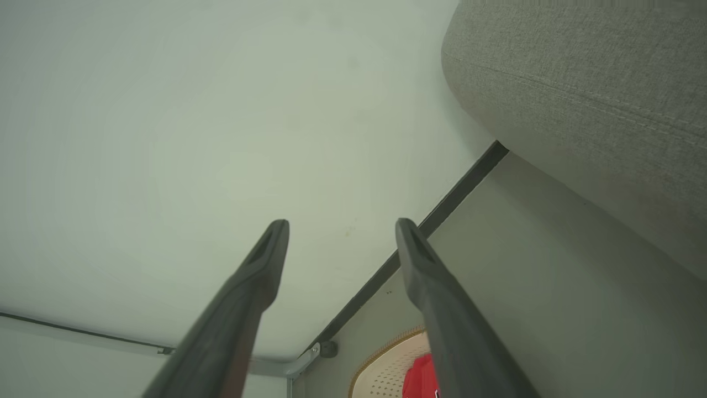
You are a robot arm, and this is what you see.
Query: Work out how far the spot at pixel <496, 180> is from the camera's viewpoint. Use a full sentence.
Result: In camera coordinates, the spot at pixel <496, 180> has a depth of 611 millimeters.
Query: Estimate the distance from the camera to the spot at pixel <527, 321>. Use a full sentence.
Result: The image puts the spot at pixel <527, 321> at a depth of 462 millimeters.
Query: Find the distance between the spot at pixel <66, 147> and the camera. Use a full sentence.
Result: Measured from the camera, the spot at pixel <66, 147> is 462 millimeters away.
